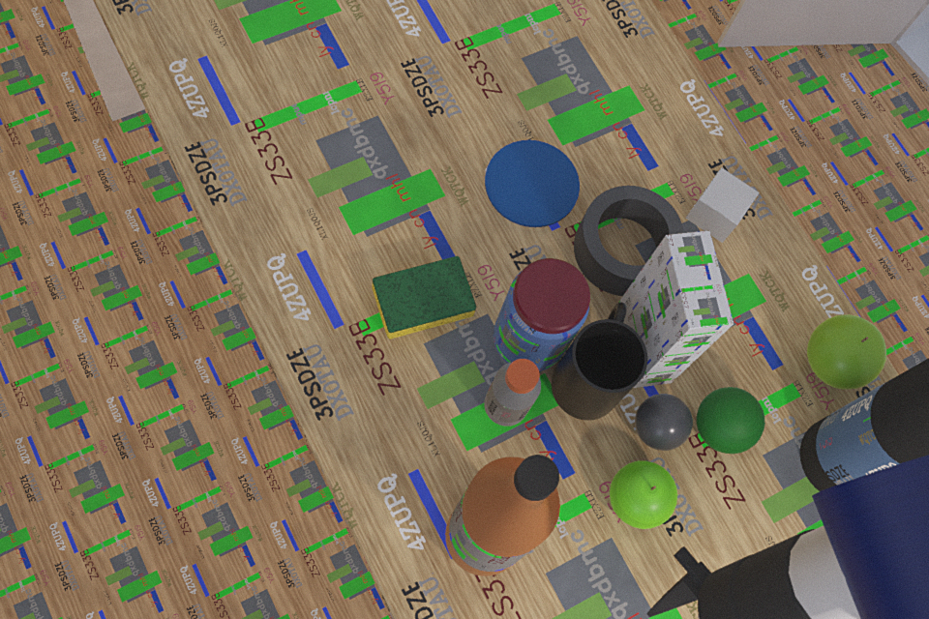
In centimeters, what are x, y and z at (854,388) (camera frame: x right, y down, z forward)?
(40.0, 8.1, 107.9)

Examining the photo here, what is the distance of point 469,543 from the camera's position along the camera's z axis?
2.908 ft

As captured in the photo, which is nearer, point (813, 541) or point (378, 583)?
point (813, 541)

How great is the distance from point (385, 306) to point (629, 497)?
0.998ft

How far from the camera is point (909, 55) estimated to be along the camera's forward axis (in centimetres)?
237.7

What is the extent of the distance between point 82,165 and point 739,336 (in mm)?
1458

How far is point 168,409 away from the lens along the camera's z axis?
1938mm

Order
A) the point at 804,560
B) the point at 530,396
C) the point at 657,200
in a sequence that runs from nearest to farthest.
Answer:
1. the point at 804,560
2. the point at 530,396
3. the point at 657,200

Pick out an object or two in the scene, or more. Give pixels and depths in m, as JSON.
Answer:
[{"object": "bottle", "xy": [513, 392], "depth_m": 0.975}, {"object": "jar", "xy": [542, 312], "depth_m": 0.964}]

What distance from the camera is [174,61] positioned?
116.0cm

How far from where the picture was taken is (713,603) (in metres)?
0.682

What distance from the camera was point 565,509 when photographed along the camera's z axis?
103.7 cm

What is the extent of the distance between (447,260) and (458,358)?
10.1cm

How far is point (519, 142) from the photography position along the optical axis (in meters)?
1.167

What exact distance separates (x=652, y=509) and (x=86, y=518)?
122.2 centimetres

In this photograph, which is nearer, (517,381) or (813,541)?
(813,541)

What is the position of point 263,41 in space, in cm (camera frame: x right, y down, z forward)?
(-22.5, -30.1, 118.1)

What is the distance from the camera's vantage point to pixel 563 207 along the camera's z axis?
1.146 m
